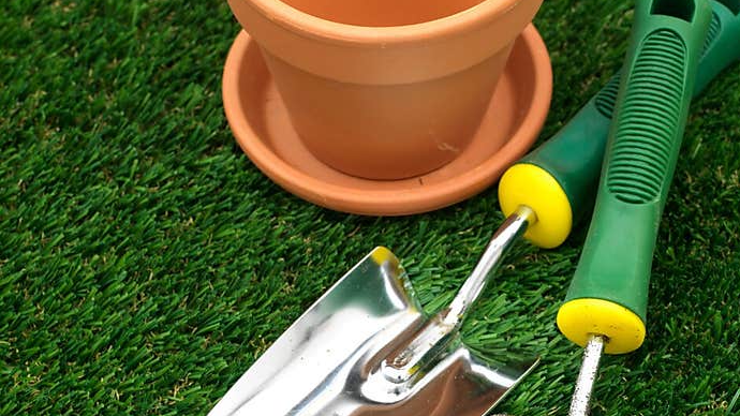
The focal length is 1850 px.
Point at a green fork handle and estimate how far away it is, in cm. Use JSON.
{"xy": [637, 169], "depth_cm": 55.3}
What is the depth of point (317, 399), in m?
0.566
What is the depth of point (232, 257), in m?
0.602
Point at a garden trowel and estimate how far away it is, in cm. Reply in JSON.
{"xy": [382, 368], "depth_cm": 57.5}
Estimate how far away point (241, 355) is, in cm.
58.2
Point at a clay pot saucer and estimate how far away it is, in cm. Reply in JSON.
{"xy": [401, 193], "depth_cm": 60.2}
